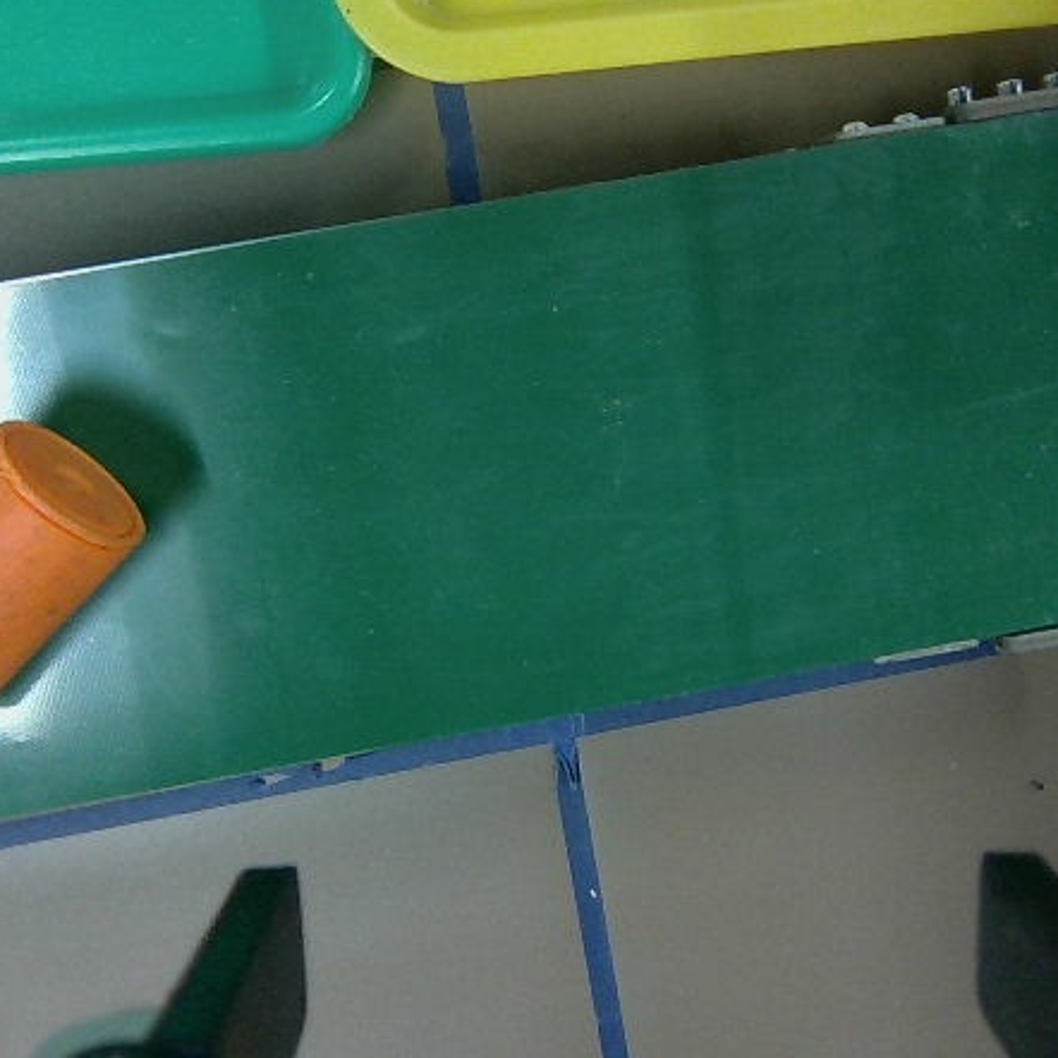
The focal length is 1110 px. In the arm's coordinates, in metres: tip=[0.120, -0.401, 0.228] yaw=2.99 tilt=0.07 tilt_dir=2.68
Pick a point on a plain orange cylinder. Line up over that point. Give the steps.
Plain orange cylinder: pixel (32, 525)
Going straight down, the gripper lands at: (553, 608)
Error right in the picture ≈ -0.133 m
Error up in the picture ≈ 0.033 m
Picture right, in the arm's axes = (cos(yaw), sin(yaw)) = (cos(2.99), sin(2.99)) = (-0.989, 0.151)
Picture up, in the arm's axes = (-sin(yaw), cos(yaw)) = (-0.151, -0.989)
Move = error right · picture right + error up · picture up = -0.133 · (-0.989, 0.151) + 0.033 · (-0.151, -0.989) = (0.127, -0.053) m
New position = tip + move = (0.120, -0.401) + (0.127, -0.053) = (0.247, -0.454) m
Distance to move = √(0.127² + (-0.053)²) = 0.138 m
Lined up already (within 0.02 m)? 0.138 ≥ 0.02, so no
